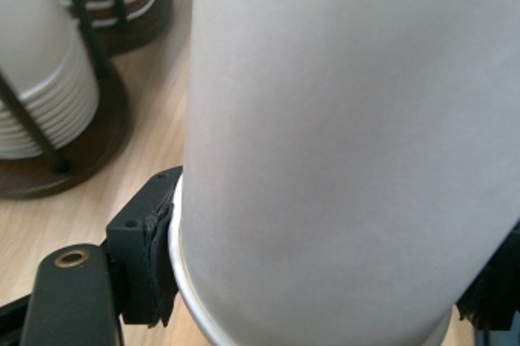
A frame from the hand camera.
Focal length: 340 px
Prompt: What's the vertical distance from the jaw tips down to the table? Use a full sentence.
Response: To bring its tips level with the table, the hand must descend 3.6 in.

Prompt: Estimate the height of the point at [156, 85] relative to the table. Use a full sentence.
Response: Relative to the table, the height of the point at [156, 85] is 0.0 in.

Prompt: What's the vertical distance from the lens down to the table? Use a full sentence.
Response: The camera is 7.5 in above the table.

